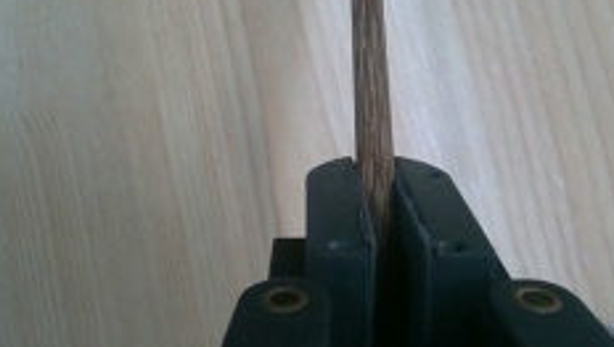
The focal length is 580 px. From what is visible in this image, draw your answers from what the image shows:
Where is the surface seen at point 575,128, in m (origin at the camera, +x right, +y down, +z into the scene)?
(0.085, -0.014, 0.178)

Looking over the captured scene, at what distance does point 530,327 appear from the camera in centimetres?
6.7

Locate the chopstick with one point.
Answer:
(371, 96)

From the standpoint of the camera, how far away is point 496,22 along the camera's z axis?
0.181m

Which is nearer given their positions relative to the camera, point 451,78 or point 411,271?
point 411,271

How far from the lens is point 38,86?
0.167m

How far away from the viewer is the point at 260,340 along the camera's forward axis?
0.066 meters

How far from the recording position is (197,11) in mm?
174

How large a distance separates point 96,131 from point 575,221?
146mm

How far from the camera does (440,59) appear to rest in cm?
17.8

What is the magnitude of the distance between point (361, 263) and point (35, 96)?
0.127 metres

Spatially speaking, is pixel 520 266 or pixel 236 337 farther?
pixel 520 266

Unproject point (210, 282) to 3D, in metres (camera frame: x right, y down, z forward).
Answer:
(-0.027, 0.031, 0.163)

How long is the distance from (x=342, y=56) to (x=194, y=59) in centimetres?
4.5

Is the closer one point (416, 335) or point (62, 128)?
point (416, 335)

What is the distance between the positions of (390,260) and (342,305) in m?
0.018

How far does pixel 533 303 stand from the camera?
0.244 feet

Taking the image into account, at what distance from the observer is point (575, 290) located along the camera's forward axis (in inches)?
6.72
